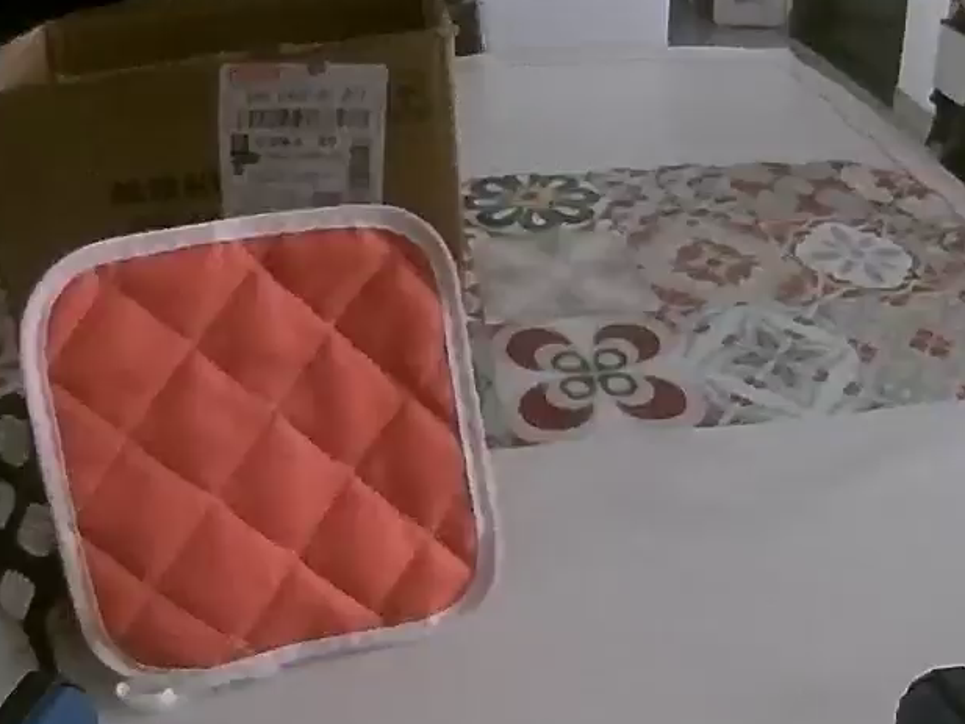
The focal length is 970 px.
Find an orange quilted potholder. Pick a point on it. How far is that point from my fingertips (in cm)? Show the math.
Where the fingertips would meet: pixel (503, 661), depth ≈ 12.9 cm
Orange quilted potholder: pixel (249, 401), depth ≈ 30.6 cm
Forward = object depth − fingertip depth = 30.6 − 12.9 = 17.7 cm
Right of the fingertips ≈ -8.0 cm
Down from the fingertips ≈ -3.5 cm
Total distance = √(forward² + right² + down²) = √(17.7² + (-8.0)² + (-3.5)²) = 19.7 cm
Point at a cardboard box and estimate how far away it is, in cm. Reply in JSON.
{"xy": [93, 125], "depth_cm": 39.5}
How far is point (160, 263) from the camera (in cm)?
28.8
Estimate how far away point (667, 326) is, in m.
0.491
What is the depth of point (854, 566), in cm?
34.9
